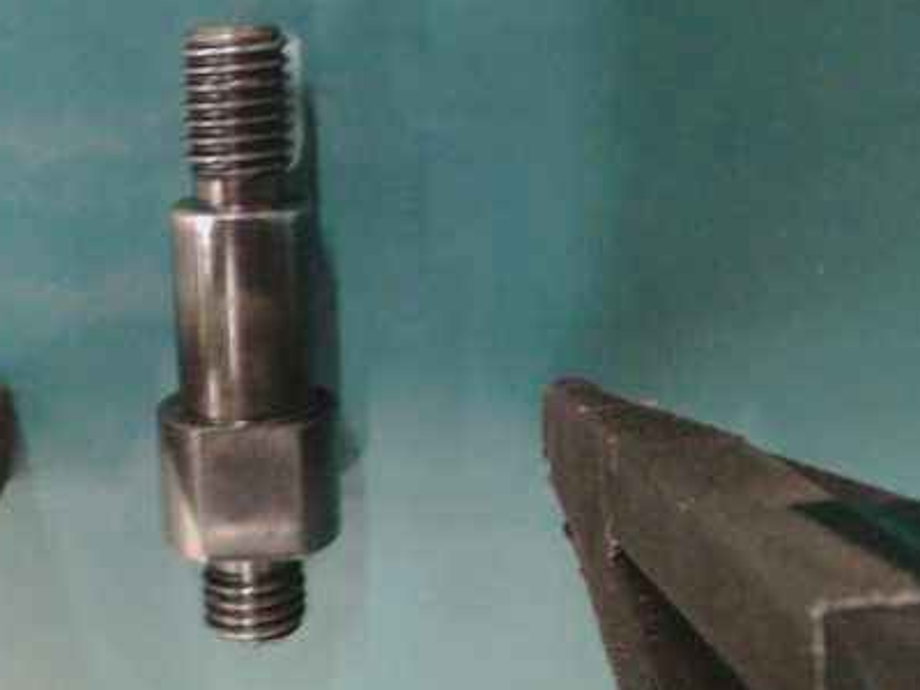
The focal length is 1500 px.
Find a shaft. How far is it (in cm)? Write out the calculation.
Location: (242, 373)
Endpoints: (249, 26), (249, 640)
Size in pixels = 640 - 26 = 614 px
Real size ≈ 6.2 cm
Distance = focal length · real size / size in pixels = 1500 · 6.2 / 614 = 15.1 cm
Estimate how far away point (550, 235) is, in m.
0.159
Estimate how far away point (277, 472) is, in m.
0.147
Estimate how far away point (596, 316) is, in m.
0.162
